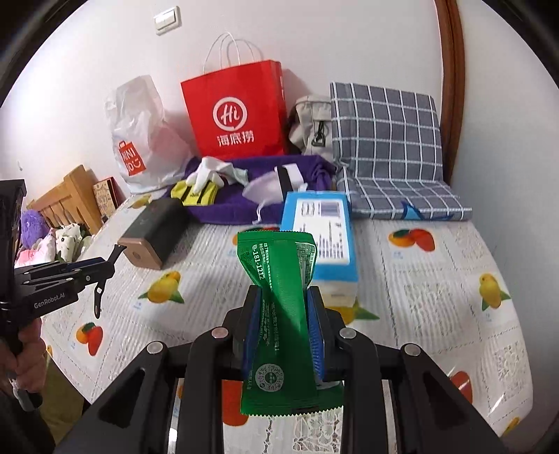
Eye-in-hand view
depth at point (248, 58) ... 16.7 inches.
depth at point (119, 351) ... 7.9 inches.
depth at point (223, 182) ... 16.9 inches.
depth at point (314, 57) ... 16.3 inches.
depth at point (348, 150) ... 15.7 inches.
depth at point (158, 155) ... 17.6 inches.
